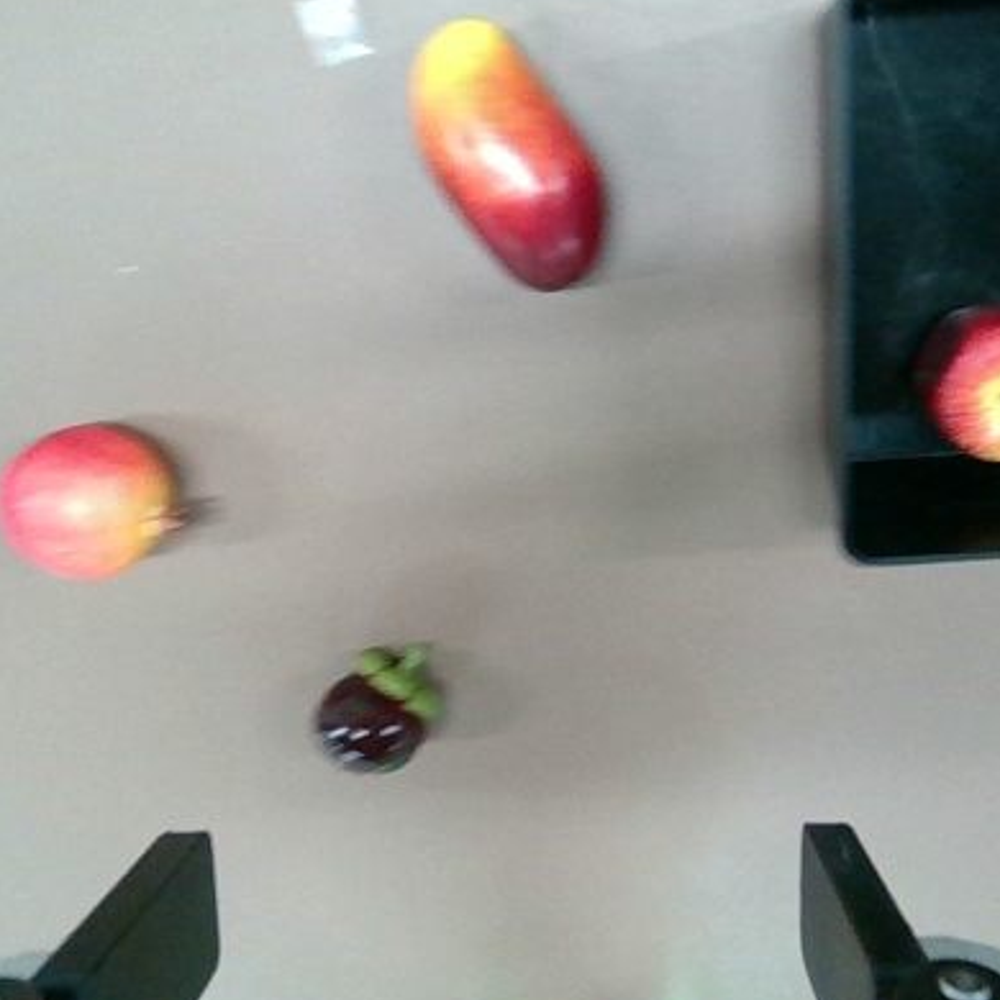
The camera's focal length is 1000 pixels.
how far is the apple @ <998, 380> away from the gripper tips
A: 34.8 cm B: 52.8 cm
-> A
